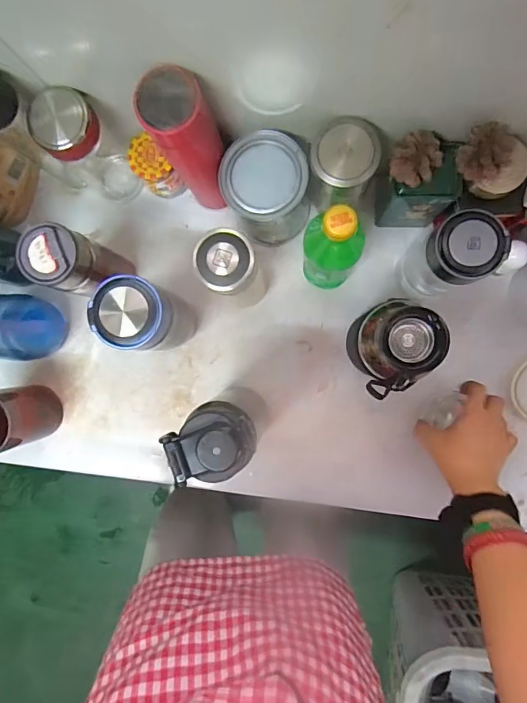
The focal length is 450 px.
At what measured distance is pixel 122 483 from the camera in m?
1.17

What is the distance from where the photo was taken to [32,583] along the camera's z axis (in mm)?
1226

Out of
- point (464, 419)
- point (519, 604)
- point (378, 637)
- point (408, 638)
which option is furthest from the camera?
point (378, 637)

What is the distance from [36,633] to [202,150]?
4.497ft

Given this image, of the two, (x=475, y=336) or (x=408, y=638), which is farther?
(x=408, y=638)

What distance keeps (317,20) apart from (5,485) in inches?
48.33

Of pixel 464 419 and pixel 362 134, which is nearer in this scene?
pixel 362 134

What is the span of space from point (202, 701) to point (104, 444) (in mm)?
349

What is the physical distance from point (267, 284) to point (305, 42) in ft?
0.91

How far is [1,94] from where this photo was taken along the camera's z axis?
444 mm

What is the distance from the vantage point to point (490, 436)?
48.0cm

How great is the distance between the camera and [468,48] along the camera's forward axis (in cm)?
46.2

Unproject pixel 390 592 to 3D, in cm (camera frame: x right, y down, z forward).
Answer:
(30.0, 56.8, 105.2)

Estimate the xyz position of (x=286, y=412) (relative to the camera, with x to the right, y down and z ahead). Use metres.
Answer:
(0.032, 0.084, 0.608)

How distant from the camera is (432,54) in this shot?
0.47 metres

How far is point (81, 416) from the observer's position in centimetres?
63.7

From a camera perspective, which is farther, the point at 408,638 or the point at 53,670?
the point at 53,670

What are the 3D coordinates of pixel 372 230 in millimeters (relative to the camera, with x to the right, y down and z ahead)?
(145, -161, 595)

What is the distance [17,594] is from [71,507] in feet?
1.03

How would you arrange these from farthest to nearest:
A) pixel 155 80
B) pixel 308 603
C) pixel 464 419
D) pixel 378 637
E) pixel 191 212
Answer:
pixel 378 637 > pixel 191 212 > pixel 308 603 > pixel 464 419 > pixel 155 80

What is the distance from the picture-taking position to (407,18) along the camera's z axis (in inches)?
18.39

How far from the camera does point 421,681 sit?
0.72 m

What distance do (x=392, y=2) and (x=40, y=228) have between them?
433 mm
